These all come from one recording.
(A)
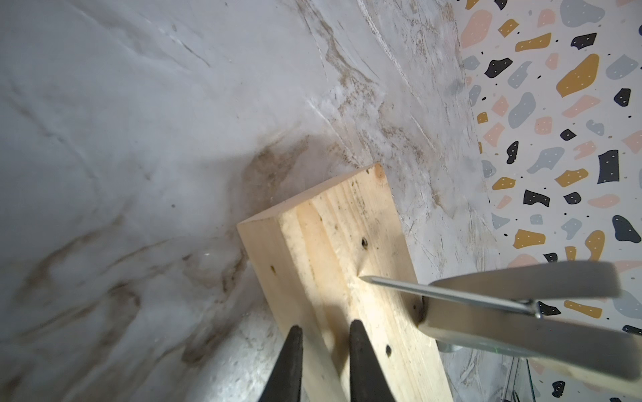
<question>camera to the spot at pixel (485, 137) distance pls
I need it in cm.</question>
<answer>49.6</answer>
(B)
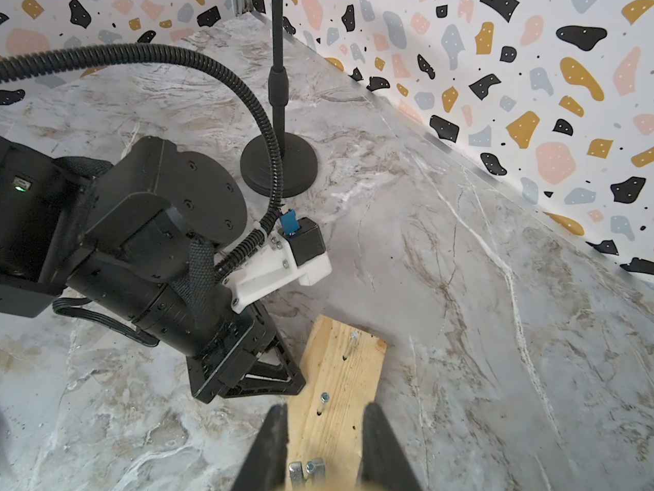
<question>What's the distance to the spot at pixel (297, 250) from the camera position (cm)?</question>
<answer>29.1</answer>
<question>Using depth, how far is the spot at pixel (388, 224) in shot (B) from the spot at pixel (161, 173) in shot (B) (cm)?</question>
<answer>35.0</answer>
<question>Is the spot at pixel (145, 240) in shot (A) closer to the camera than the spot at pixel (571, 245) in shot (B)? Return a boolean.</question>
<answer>True</answer>
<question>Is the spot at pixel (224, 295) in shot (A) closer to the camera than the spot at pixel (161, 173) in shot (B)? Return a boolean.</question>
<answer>True</answer>
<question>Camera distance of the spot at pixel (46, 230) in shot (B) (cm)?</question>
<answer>19.8</answer>
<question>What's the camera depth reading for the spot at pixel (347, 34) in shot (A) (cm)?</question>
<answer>18.7</answer>
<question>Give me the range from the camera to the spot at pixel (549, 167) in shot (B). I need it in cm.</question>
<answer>51.1</answer>
